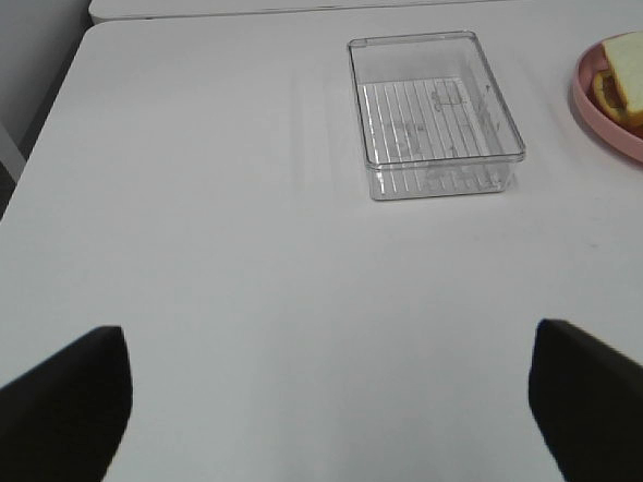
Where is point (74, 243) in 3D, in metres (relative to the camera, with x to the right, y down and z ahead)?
(-0.209, 0.002, 0.463)

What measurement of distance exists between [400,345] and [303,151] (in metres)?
0.224

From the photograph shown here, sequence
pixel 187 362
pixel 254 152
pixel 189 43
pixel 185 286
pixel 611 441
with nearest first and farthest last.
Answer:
pixel 611 441 → pixel 187 362 → pixel 185 286 → pixel 254 152 → pixel 189 43

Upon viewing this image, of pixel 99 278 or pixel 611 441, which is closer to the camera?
pixel 611 441

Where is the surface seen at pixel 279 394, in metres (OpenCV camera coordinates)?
(-0.028, 0.104, 0.372)

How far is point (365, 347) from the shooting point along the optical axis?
15.36 inches

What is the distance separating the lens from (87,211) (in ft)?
1.593

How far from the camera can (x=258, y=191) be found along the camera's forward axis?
0.492 meters

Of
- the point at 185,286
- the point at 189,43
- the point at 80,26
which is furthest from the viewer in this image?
the point at 80,26

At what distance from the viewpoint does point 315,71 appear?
606 millimetres

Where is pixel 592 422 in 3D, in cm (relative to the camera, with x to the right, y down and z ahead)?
(4.9, 3.3, 9.8)

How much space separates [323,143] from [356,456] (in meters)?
0.297

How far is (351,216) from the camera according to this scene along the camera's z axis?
469mm

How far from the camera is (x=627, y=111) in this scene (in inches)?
19.33

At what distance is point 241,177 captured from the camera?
0.504 meters

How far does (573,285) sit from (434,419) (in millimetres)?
158

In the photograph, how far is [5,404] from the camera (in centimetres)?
8.6

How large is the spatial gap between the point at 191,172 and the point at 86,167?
0.337 ft

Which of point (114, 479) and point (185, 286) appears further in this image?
point (185, 286)

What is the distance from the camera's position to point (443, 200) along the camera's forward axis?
1.565 ft

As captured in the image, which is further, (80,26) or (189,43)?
(80,26)

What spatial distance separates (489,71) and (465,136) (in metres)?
0.065

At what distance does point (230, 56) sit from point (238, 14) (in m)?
0.094
